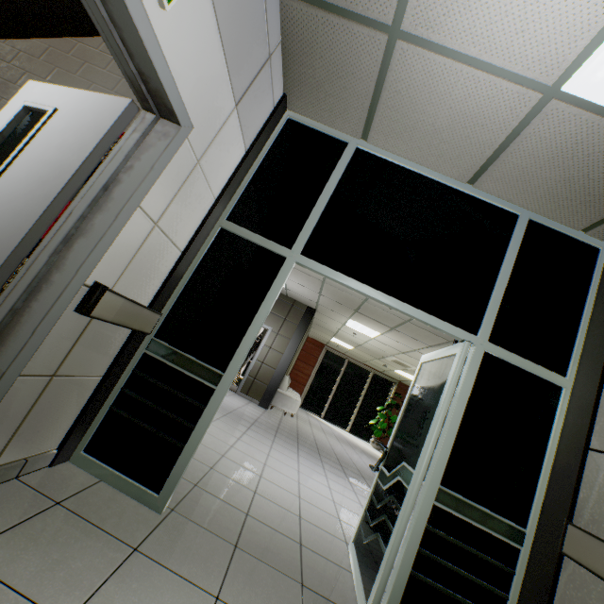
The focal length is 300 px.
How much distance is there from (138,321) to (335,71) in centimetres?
231

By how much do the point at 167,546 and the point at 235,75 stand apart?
2878 millimetres

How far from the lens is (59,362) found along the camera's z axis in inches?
64.0

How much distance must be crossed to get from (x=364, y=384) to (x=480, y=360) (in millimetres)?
13457

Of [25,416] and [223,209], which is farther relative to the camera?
[223,209]

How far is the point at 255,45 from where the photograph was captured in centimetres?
197

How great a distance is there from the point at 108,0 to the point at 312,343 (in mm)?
14643

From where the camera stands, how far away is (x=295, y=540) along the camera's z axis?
2506 millimetres

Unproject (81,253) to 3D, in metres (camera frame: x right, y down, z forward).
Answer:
(-1.07, -0.24, 1.47)

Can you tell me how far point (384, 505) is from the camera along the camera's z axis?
245 cm

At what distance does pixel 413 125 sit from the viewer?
2355 mm

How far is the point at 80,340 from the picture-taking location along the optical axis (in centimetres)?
169

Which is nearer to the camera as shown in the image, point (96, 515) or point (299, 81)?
point (96, 515)

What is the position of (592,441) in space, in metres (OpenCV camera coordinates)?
(1.87, 0.90, 1.95)

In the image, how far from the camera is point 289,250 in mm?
2453

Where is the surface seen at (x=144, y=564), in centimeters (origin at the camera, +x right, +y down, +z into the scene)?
(-80, 135, 155)

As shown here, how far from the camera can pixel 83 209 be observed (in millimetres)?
1495

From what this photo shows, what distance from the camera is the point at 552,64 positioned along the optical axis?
1661 millimetres

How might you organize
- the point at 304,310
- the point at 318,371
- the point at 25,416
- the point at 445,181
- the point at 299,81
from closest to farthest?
the point at 25,416 < the point at 299,81 < the point at 445,181 < the point at 304,310 < the point at 318,371

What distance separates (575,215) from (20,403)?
3.90 metres

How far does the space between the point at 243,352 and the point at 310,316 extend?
713cm

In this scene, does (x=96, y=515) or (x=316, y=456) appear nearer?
(x=96, y=515)

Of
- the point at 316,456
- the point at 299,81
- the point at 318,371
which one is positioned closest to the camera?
the point at 299,81
